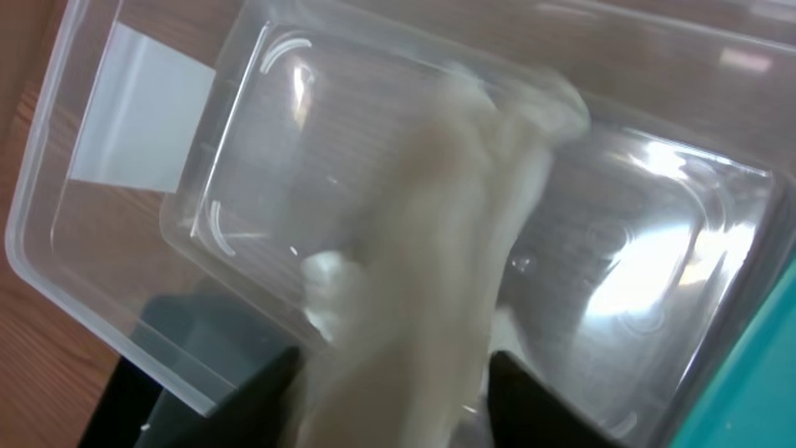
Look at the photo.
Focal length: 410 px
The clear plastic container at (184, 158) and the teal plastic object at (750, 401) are 331 millimeters apart.
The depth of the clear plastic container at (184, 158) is 261 millimeters.
